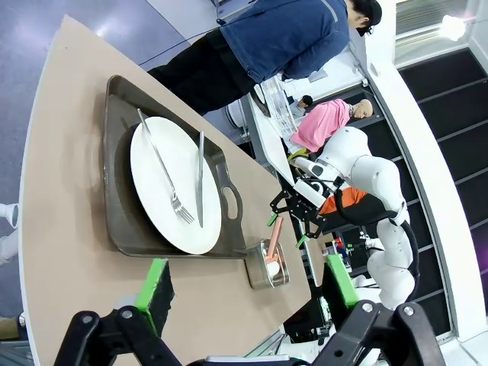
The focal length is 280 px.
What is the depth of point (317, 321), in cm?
191.1
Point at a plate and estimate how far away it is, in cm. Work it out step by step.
Location: (178, 150)
Endpoints: (146, 119), (205, 252)
Size in the image = sqrt((205 - 146)^2 + (252 - 119)^2) = 145 px
Real size ≈ 24.7 cm
Distance from the camera = focal length * real size / size in the image = 280 * 24.7 / 145 = 47.7 cm
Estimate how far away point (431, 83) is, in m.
3.599
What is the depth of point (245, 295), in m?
0.596
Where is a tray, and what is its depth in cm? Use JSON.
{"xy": [133, 232], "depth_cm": 35.0}
